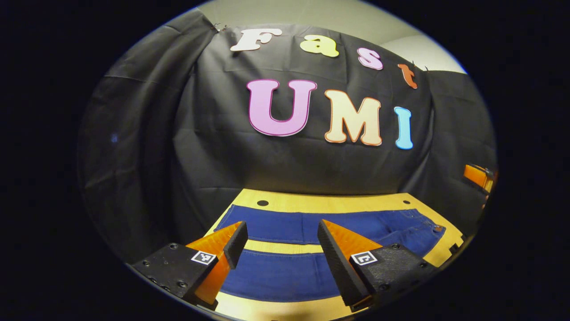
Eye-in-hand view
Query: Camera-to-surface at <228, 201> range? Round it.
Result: roughly 63 centimetres
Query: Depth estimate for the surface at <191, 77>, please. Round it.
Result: roughly 48 centimetres
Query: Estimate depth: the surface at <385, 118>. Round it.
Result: roughly 58 centimetres
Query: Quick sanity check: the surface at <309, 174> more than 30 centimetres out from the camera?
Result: yes
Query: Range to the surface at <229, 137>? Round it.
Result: roughly 57 centimetres
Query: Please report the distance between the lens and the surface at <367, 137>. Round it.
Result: roughly 60 centimetres
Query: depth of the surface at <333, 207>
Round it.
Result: roughly 58 centimetres
